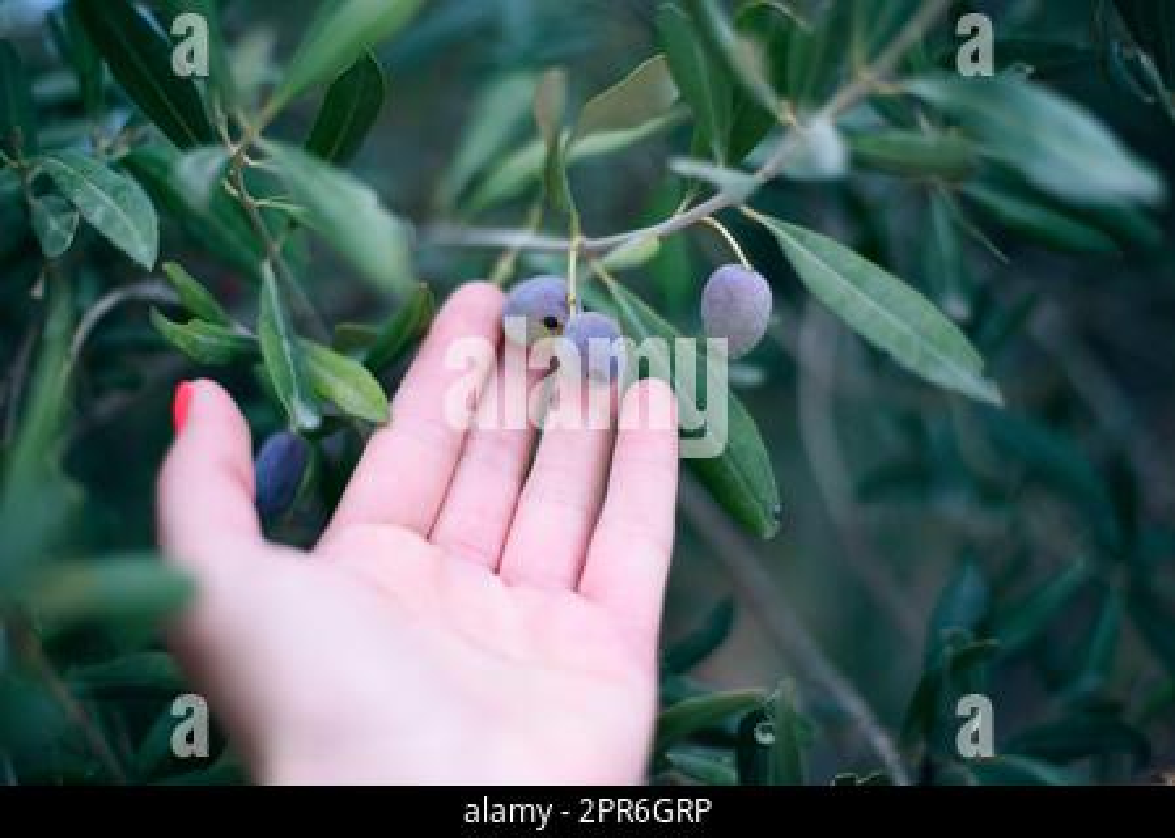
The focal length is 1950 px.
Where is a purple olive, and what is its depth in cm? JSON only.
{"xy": [736, 307], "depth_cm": 37.4}
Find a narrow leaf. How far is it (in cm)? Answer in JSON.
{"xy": [885, 310], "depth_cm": 37.0}
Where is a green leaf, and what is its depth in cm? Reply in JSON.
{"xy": [744, 438], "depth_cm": 39.9}
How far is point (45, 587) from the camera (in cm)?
28.7
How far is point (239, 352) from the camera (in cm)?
40.1
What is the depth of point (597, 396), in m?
0.413
